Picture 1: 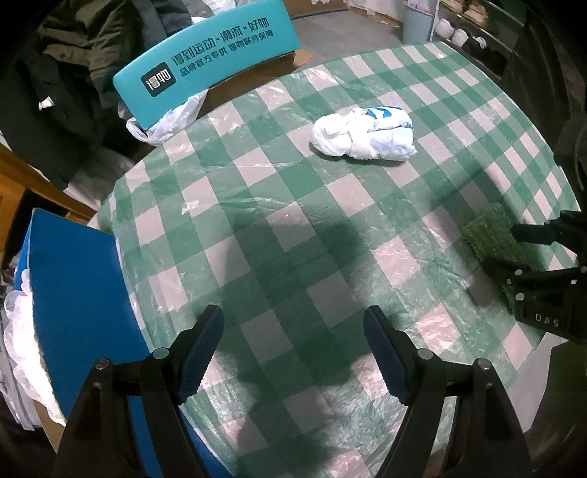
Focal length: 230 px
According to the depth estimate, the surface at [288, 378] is 6 inches from the camera.
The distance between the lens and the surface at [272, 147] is 8 inches.
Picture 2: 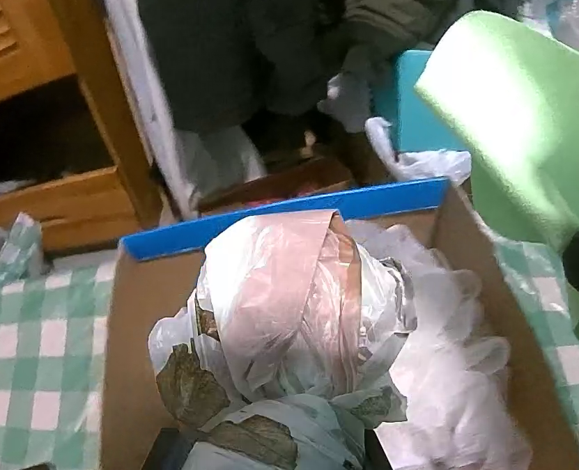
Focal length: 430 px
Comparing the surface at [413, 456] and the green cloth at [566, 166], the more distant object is the surface at [413, 456].
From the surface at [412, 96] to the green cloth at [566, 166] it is 17 inches.
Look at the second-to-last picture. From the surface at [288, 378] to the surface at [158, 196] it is 8 inches.
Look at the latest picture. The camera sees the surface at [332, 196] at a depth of 10 inches.
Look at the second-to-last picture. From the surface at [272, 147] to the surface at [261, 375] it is 8 inches.
